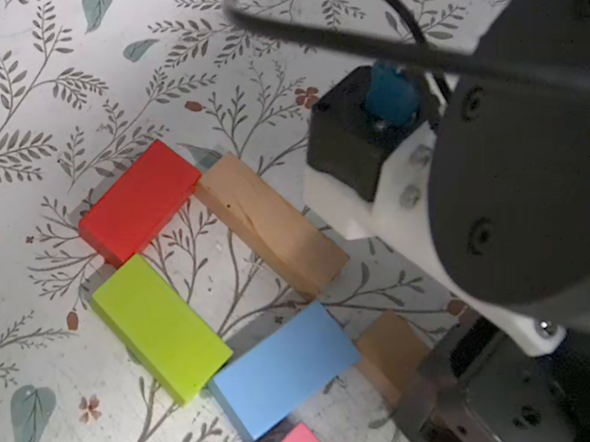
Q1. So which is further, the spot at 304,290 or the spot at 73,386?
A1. spot at 304,290

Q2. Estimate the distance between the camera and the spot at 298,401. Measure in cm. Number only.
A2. 27.2

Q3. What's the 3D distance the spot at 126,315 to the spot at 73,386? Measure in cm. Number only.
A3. 3.8

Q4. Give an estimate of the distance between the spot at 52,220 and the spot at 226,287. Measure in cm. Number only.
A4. 9.1

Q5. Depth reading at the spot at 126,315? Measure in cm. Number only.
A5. 26.3

